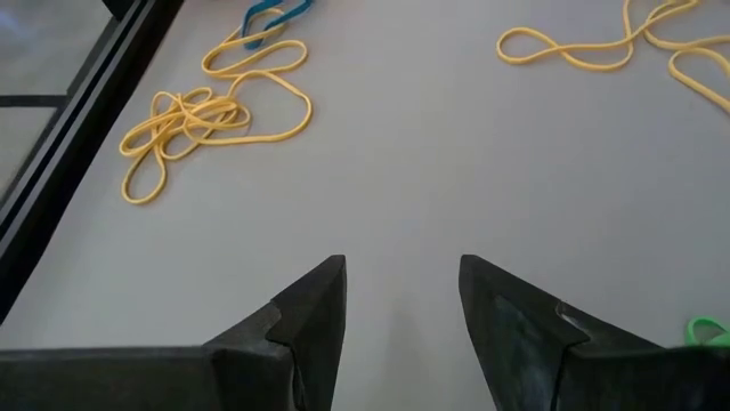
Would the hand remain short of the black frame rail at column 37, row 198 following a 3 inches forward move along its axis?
Yes
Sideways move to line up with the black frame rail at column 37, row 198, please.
0.204 metres left.
